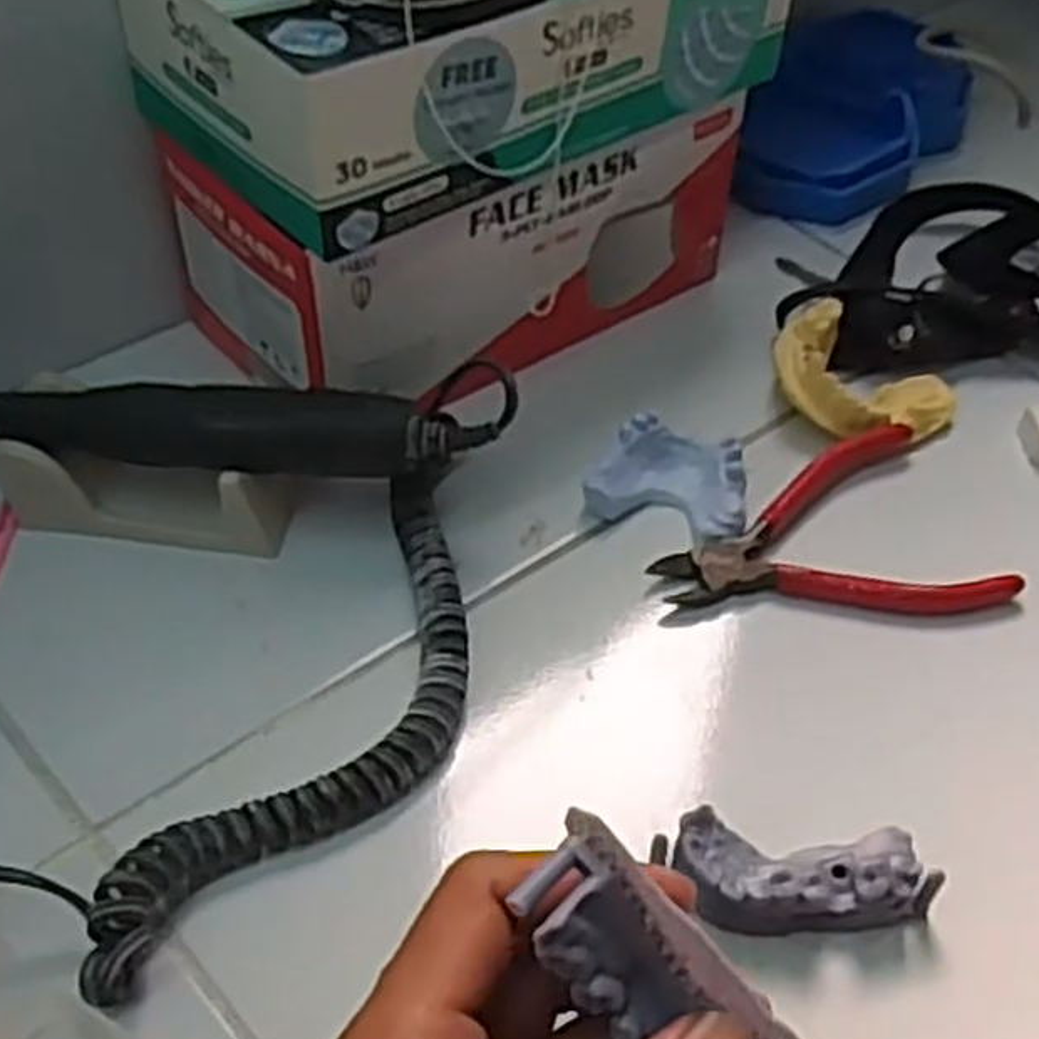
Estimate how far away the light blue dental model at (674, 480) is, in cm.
45.7
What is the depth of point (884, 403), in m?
0.48
